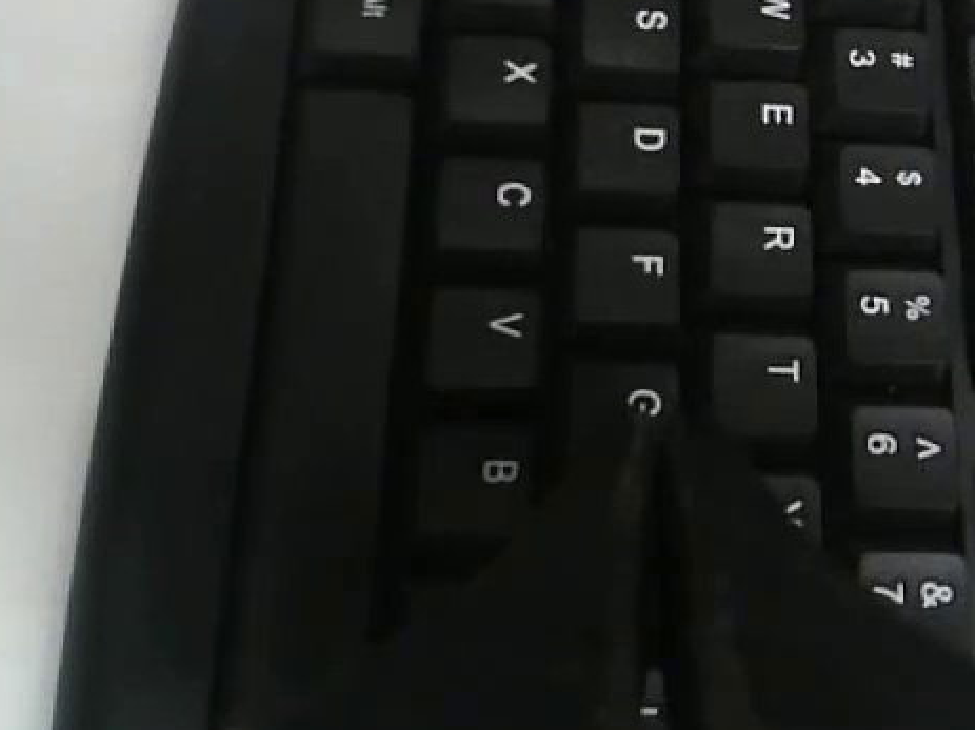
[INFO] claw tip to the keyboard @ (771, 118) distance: 6.4 centimetres
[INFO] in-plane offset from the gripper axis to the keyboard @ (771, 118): 1.8 centimetres to the right / 3.8 centimetres up
